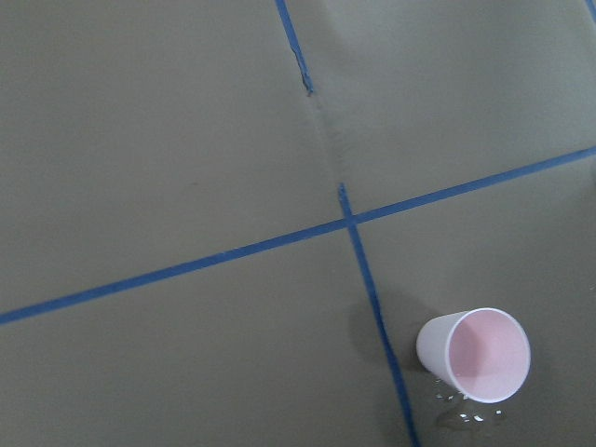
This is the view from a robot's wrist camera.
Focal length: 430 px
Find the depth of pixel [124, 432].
38.6 cm
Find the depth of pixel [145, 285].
41.1 cm
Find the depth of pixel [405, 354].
43.7 cm
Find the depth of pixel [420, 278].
45.3 cm
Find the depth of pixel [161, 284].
41.3 cm
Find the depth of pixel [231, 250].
42.8 cm
